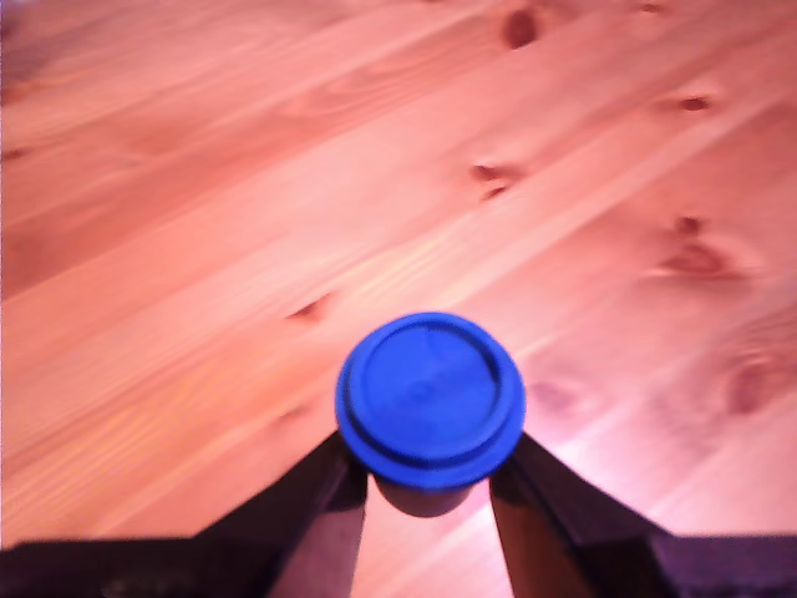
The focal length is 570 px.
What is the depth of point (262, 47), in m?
0.385
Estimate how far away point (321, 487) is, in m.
0.096
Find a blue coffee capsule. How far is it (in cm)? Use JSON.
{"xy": [430, 399], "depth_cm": 9.3}
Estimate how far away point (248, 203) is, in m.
0.332
